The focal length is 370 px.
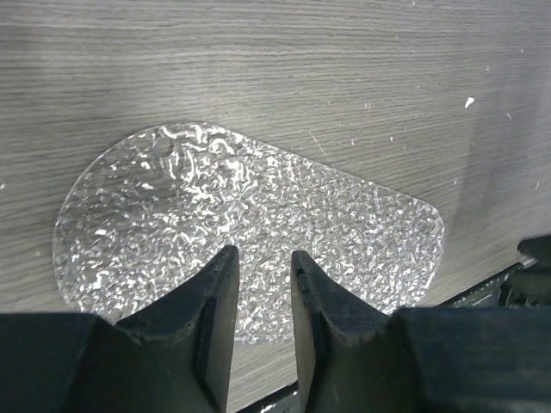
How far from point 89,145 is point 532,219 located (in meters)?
0.454

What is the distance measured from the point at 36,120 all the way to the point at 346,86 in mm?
151

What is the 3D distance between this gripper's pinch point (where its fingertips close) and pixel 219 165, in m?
0.054

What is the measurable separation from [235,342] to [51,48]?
0.178 metres

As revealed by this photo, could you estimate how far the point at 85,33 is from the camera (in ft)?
0.436

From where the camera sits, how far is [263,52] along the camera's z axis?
0.570 ft

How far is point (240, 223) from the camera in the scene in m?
0.199

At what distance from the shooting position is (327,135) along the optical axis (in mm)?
212

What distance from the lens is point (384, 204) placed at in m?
0.261

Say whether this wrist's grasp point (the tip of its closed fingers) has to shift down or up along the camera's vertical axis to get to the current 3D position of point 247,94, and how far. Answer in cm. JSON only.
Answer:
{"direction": "up", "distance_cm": 7.2}

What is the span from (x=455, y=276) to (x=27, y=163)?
0.359 metres

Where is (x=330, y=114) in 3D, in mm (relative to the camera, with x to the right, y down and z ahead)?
(30, -51, 208)

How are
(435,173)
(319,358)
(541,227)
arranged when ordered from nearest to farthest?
(319,358) < (435,173) < (541,227)

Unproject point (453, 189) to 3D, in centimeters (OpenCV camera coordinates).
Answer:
(14.5, -1.4, 30.5)

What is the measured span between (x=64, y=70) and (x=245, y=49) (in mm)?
76

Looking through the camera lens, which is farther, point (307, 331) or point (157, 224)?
point (157, 224)

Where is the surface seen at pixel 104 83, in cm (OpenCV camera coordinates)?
(-6.6, -4.8, 14.2)

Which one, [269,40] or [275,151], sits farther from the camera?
[275,151]

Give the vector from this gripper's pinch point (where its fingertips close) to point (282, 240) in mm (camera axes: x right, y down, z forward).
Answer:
(9, 1, 70)

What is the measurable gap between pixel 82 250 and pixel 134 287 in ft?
0.105

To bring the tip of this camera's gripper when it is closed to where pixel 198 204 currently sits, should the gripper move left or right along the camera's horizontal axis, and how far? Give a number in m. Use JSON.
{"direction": "left", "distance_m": 0.033}

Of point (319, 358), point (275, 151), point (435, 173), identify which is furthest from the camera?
point (435, 173)

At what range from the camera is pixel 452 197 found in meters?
0.308

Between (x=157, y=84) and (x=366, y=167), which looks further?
(x=366, y=167)

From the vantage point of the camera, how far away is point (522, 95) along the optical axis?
0.316m

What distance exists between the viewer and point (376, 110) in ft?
0.744

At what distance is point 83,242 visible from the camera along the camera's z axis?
157mm
